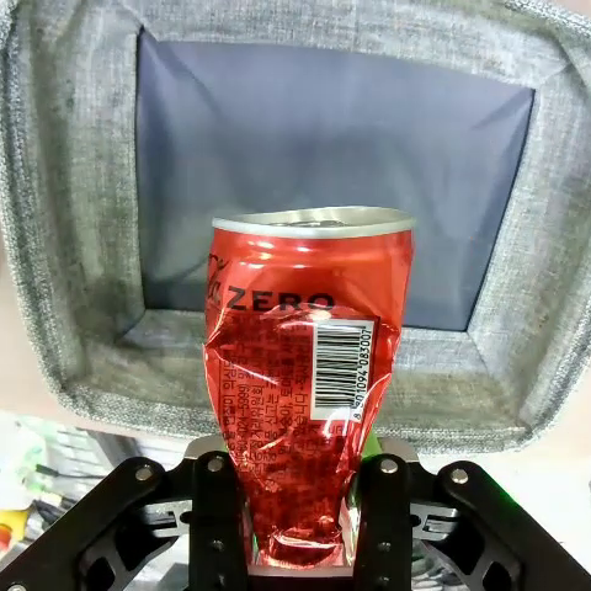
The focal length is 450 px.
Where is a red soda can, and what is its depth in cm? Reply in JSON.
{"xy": [309, 371], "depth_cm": 9.7}
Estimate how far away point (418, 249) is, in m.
0.244
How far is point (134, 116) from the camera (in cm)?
20.8
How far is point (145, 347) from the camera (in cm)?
27.7
